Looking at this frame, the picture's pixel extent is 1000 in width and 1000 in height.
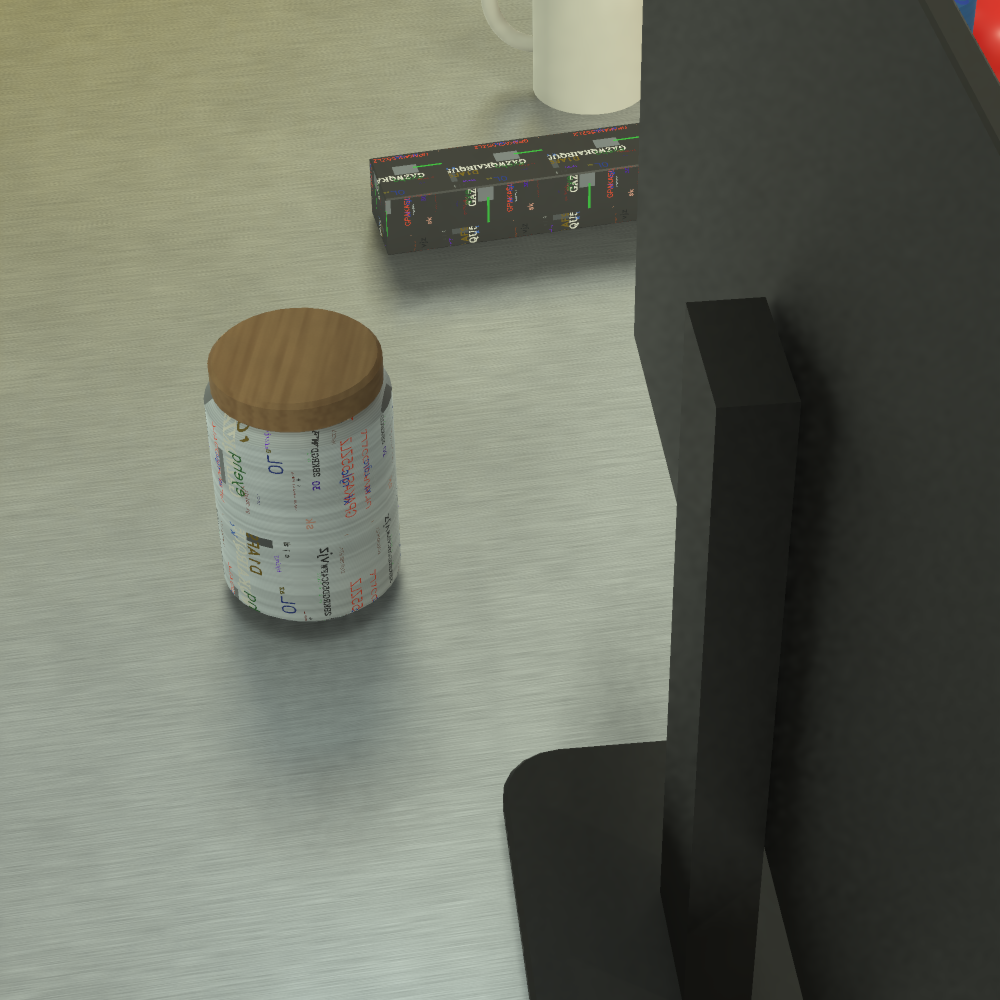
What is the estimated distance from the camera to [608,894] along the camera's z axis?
88.5 cm

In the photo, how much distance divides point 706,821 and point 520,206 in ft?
1.786

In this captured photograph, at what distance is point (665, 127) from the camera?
2.970 ft

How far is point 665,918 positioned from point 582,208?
1.645ft

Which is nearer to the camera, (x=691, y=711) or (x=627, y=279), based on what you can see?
(x=691, y=711)

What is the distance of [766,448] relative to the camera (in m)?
0.685

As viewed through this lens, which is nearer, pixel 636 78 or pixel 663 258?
pixel 663 258

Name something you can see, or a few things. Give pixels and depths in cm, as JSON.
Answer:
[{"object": "box", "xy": [506, 188], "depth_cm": 124.4}]

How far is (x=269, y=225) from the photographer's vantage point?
1.279 m

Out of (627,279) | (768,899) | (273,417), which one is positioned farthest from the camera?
(627,279)

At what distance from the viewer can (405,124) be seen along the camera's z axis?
4.473 feet

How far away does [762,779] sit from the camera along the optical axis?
773mm

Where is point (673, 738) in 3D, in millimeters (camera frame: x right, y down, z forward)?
(61, 84, 816)

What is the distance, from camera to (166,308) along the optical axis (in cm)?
121.7

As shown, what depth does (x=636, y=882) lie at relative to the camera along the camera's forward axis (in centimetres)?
88.9

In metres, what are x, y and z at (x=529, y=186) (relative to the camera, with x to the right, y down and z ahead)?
(0.016, -0.168, 1.247)

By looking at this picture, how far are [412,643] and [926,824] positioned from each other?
465 mm

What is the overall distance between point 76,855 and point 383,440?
0.700 ft
